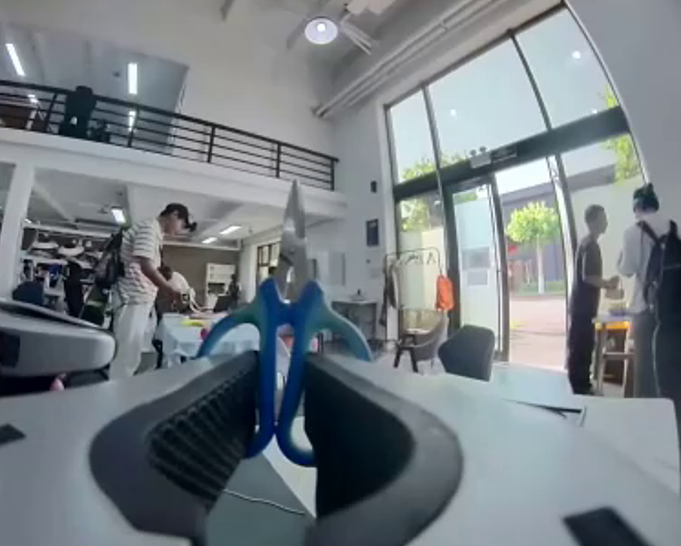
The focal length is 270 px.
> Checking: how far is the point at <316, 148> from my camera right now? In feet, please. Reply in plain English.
Depth: 17.7 feet.
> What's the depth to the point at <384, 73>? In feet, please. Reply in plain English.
14.3 feet or so.
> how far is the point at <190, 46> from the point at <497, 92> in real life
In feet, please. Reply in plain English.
18.0 feet or so.
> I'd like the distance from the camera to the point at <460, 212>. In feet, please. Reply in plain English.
Around 13.4 feet.
